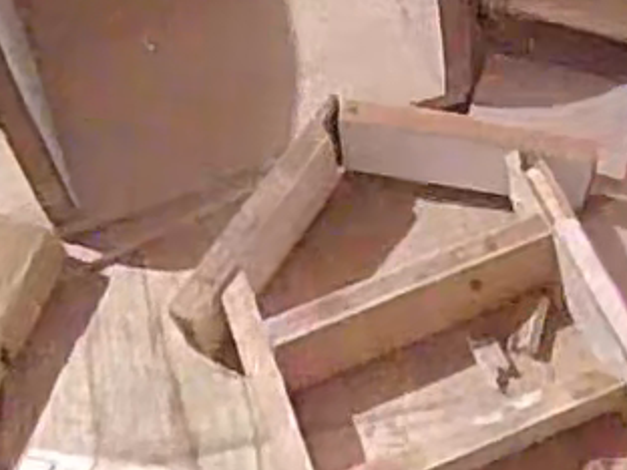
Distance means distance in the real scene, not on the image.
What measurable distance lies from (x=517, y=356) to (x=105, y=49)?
1.189 feet

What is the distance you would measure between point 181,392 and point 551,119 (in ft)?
1.019

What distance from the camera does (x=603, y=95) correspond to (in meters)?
0.820

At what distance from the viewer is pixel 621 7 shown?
792mm

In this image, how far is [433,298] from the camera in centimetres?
71.9

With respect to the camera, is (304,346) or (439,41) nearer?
(304,346)

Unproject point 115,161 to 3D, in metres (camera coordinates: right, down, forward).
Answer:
(-0.132, -0.050, 0.828)

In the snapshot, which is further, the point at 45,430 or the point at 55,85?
the point at 55,85

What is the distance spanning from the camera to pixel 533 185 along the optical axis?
0.720 m

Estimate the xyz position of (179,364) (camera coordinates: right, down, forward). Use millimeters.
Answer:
(-82, 81, 763)

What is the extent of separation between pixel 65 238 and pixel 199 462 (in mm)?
180

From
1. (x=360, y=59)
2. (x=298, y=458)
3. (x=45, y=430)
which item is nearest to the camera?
(x=298, y=458)

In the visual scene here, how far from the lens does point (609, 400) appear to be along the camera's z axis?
67.2cm

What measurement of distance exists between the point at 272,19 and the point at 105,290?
23.1 centimetres

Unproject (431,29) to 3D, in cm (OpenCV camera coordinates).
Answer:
(7.7, -13.5, 76.9)

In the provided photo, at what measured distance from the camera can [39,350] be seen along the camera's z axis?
30.27 inches

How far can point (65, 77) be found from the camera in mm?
836

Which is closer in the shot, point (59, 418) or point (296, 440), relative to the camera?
point (296, 440)

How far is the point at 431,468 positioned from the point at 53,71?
38.3 cm

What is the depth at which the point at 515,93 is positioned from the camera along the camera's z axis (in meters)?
0.847

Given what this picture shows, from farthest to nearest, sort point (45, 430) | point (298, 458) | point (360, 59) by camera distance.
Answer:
1. point (360, 59)
2. point (45, 430)
3. point (298, 458)

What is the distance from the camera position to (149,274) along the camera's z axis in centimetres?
80.4

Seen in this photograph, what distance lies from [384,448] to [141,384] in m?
0.158
